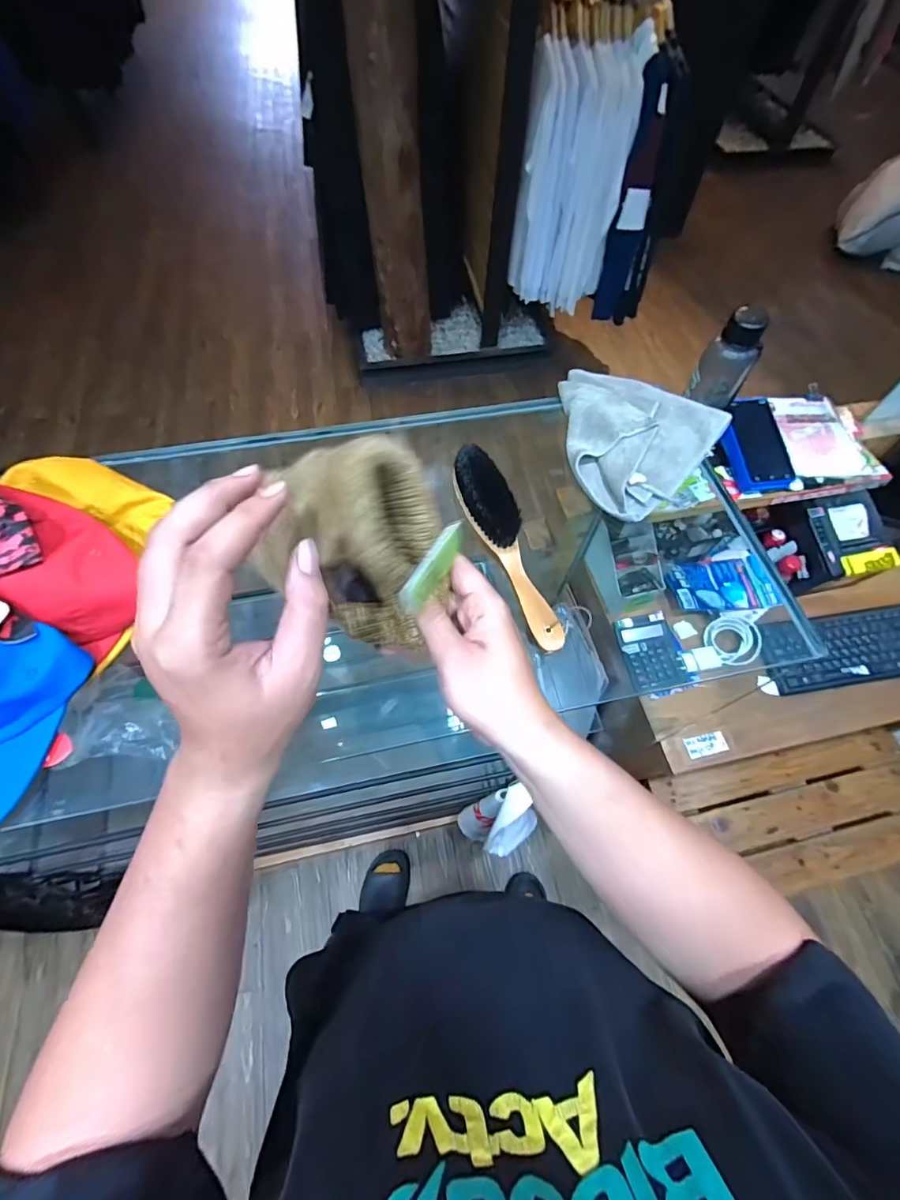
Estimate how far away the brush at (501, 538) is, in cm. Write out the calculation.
Edge pixels: (460, 448), (561, 649)
Physical size parallel to the image plane ≈ 22.8 cm
Apparent size = √((561 - 460)² + (649 - 448)²) = 225 px
Focal length ≈ 480 px
Distance = focal length × physical size / apparent size = 480 × 22.8 / 225 = 48.6 cm
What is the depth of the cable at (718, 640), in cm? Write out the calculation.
Edge pixels: (683, 652), (760, 652)
Physical size parallel to the image plane ≈ 14.4 cm
Apparent size = 760 - 683 = 77 px
Distance = focal length × physical size / apparent size = 480 × 14.4 / 77 = 89.8 cm
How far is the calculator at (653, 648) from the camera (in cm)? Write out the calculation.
Edge pixels: (636, 615), (665, 692)
Physical size parallel to the image plane ≈ 15.0 cm
Apparent size = √((665 - 636)² + (692 - 615)²) = 82 px
Distance = focal length × physical size / apparent size = 480 × 15.0 / 82 = 87.8 cm
